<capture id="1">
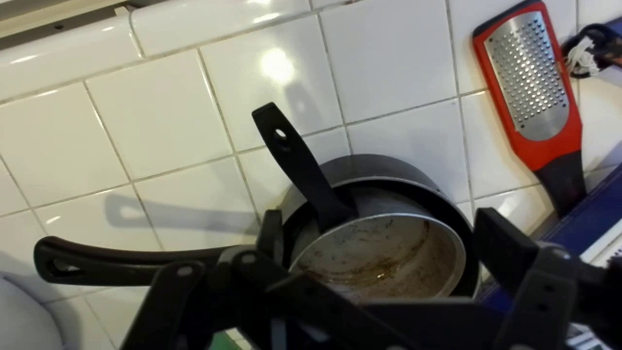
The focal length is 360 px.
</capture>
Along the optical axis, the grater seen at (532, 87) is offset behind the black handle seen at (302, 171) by 93 millimeters.
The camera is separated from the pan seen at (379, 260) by 384 millimeters.
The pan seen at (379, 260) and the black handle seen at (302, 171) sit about 192 millimeters from each other.
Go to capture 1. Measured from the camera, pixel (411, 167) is 351 millimeters away.
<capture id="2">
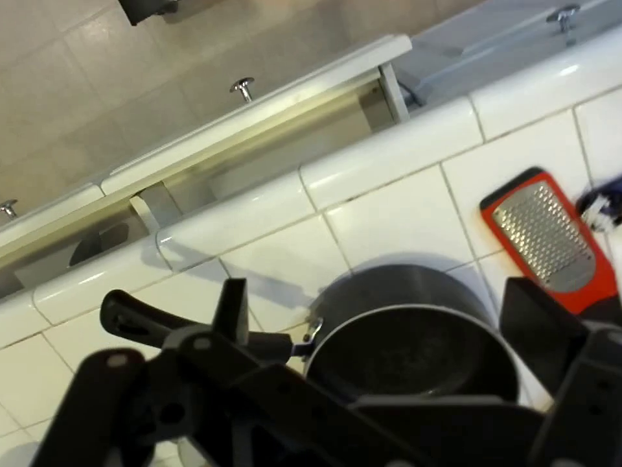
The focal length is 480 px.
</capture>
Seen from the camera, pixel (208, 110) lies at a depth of 1397 millimeters.
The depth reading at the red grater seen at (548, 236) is 437 millimeters.
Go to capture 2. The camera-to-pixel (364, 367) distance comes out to 503 millimeters.
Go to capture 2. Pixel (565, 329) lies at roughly 129 millimeters from the camera.
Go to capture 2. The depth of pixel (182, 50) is 1321 millimeters.
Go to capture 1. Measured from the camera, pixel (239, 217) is 379 millimeters away.
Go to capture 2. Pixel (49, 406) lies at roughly 546 millimeters from the camera.
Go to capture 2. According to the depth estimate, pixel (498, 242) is 450 millimeters from the camera.
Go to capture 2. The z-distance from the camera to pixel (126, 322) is 358 millimeters.
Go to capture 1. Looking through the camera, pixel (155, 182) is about 364 millimeters away.
